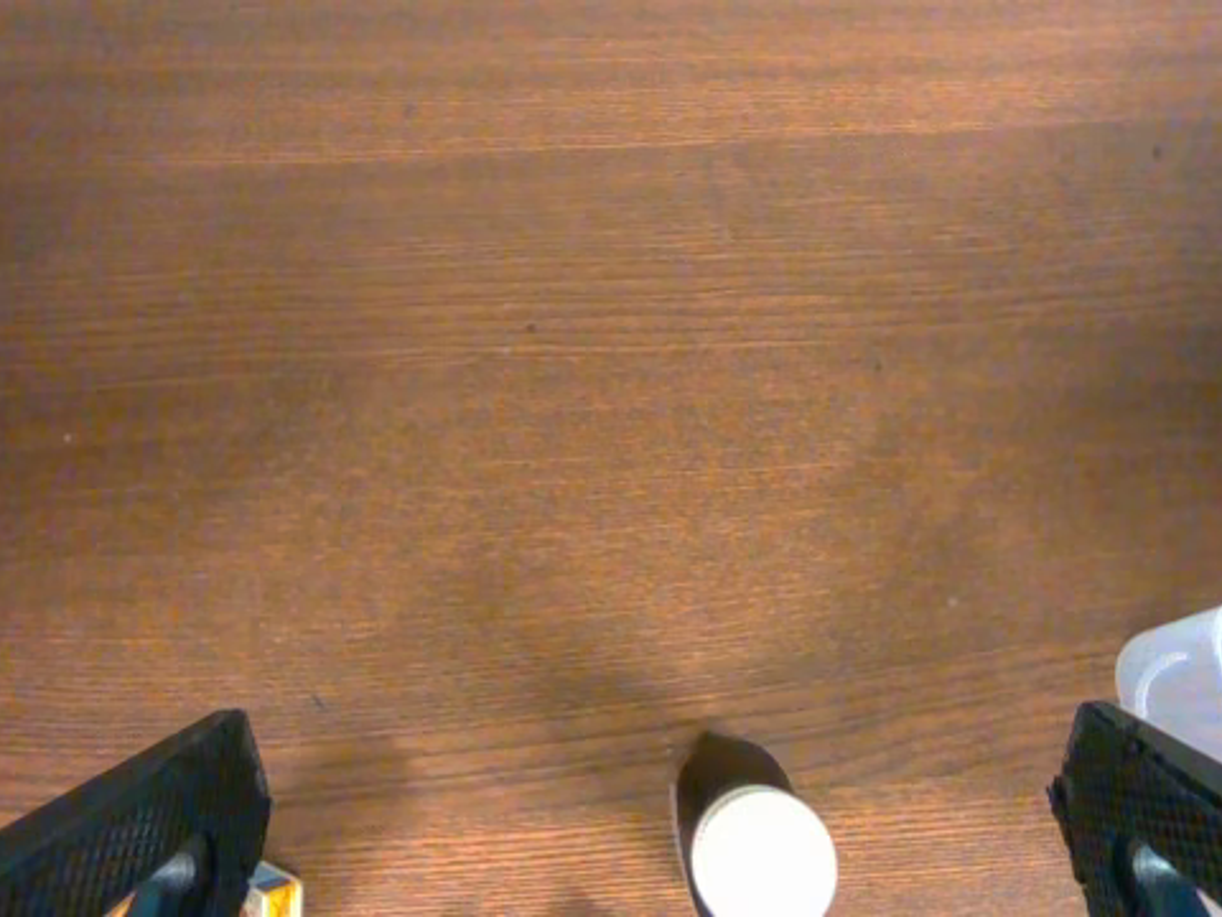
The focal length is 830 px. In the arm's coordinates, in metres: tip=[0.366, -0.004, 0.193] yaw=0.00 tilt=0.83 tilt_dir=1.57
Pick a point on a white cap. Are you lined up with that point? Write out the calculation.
White cap: pixel (759, 849)
Going straight down, the gripper lands at: (663, 773)
Error right in the picture ≈ 0.021 m
Error up in the picture ≈ -0.016 m
Picture right, in the arm's axes = (cos(yaw), sin(yaw)) = (cos(0.00), sin(0.00)) = (1.000, 0.000)
Picture up, in the arm's axes = (-sin(yaw), cos(yaw)) = (0.000, 1.000)
Move = error right × picture right + error up × picture up = 0.021 × (1.000, 0.000) + (-0.016) × (0.000, 1.000) = (0.021, -0.016) m
Target = tip + move = (0.366, -0.004) + (0.021, -0.016) = (0.387, -0.020) m
Length of the move = √(0.021² + (-0.016)²) = 0.026 m
Lined up (within 0.02 m)? 0.026 ≥ 0.02, so no
